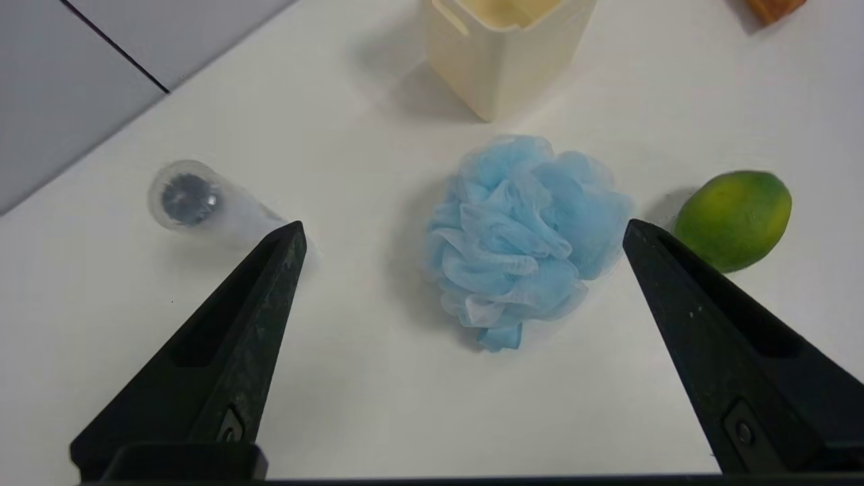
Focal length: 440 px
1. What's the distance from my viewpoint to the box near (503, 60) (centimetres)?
Approximately 29.8 cm.
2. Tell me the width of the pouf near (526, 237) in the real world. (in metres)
Something like 0.138 m.
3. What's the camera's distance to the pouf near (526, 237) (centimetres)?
I'd estimate 25.8 cm.
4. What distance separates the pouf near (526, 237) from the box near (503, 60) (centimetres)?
It comes to 12.9 cm.
